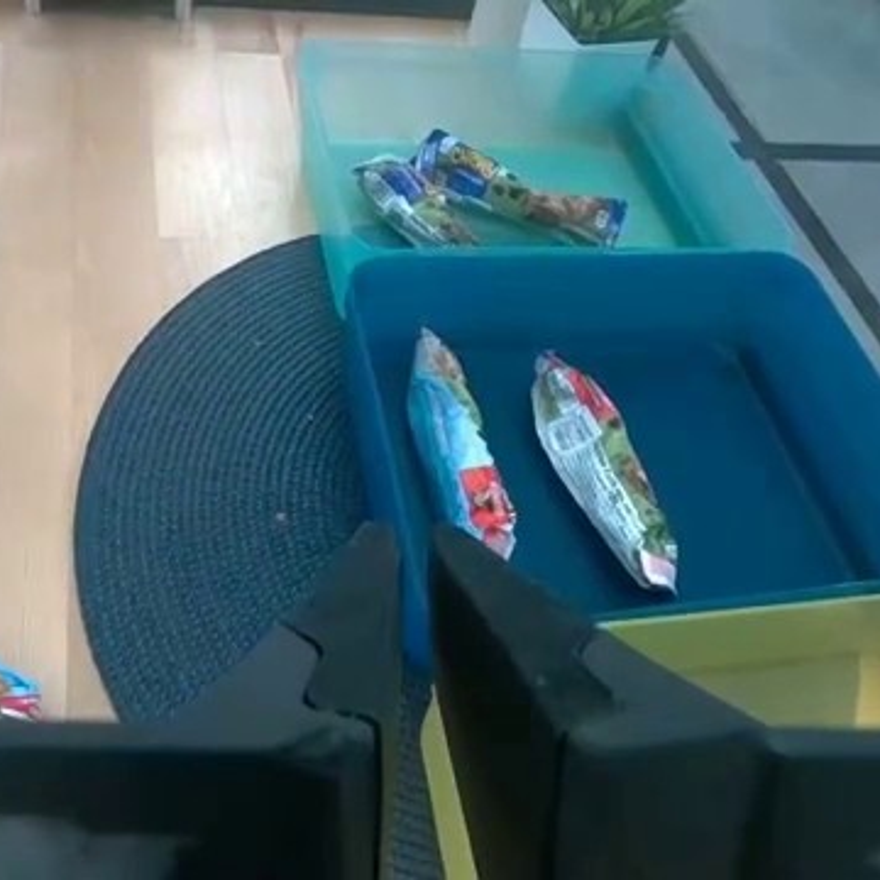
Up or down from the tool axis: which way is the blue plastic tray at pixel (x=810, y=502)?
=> down
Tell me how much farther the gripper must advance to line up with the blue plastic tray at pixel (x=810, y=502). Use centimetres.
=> 29.2
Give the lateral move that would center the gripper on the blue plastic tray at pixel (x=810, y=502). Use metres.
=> right by 0.250
